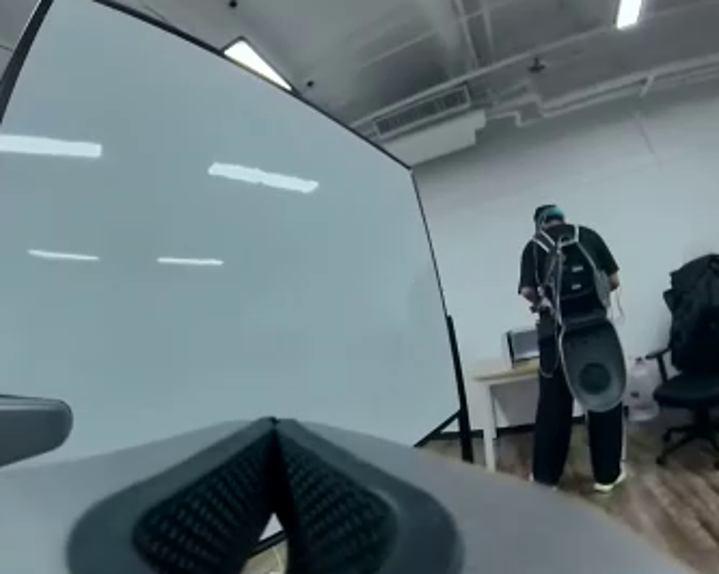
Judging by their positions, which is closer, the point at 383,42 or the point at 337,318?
the point at 337,318

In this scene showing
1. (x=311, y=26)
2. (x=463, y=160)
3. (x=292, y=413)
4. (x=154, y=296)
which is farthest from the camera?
(x=463, y=160)

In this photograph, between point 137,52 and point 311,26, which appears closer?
point 137,52

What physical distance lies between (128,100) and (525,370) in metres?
2.534

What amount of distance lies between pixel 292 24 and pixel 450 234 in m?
2.476

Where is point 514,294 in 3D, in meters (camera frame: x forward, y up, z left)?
(3.164, -0.086, -1.513)

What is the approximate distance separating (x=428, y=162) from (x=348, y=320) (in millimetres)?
3355

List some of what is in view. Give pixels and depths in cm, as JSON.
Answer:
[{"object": "whiteboard", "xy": [193, 290], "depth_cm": 38.5}]

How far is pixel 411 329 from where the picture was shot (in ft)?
2.969

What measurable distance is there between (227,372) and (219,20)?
2.596 meters

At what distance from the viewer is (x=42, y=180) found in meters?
0.236

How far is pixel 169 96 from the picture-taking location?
0.394m

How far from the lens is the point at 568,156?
3030 millimetres

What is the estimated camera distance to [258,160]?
53.5cm

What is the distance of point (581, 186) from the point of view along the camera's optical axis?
2.976 metres

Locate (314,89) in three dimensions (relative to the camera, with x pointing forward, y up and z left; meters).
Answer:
(2.798, 1.900, 0.369)

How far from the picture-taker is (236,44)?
1.511 meters

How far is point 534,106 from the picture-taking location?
276.7cm
